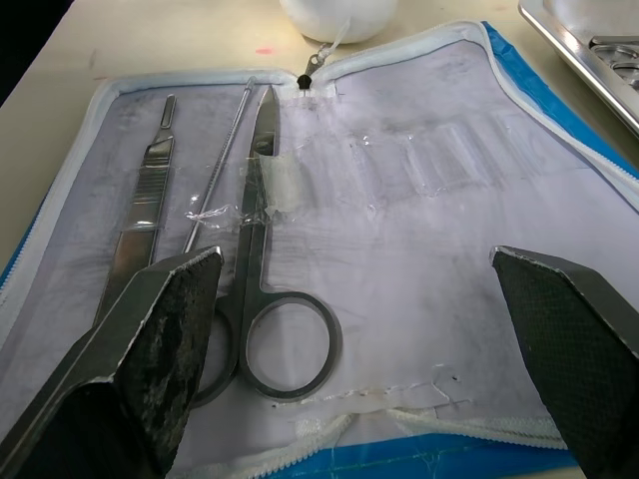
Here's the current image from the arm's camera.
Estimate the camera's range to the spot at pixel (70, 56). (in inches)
The depth is 7.5 in.

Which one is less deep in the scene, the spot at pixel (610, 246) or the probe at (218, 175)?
Closer: the spot at pixel (610, 246)

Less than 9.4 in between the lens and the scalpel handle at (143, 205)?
Yes

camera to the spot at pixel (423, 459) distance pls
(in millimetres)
The spot at pixel (423, 459) sits about 77 mm away.

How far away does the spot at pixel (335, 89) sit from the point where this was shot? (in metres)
It's 0.161 m away.

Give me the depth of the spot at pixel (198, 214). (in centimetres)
Approximately 12.2 cm.

